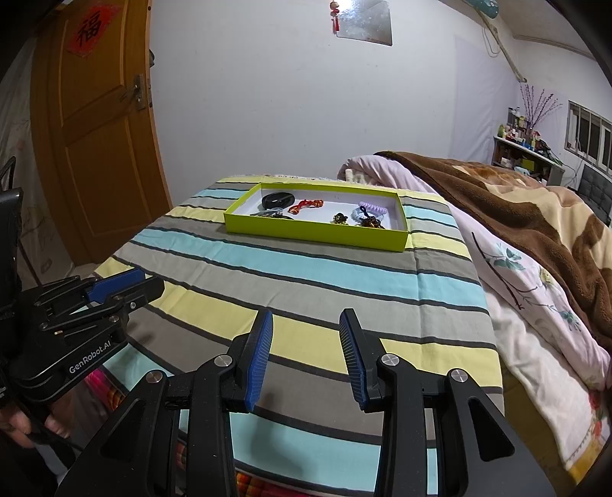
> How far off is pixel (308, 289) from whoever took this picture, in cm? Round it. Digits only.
26
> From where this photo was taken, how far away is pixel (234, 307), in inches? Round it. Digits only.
10
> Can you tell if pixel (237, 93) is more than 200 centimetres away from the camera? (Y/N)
N.
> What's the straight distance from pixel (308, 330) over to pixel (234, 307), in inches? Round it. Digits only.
3
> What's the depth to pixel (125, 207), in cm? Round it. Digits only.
98
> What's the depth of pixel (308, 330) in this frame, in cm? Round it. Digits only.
22
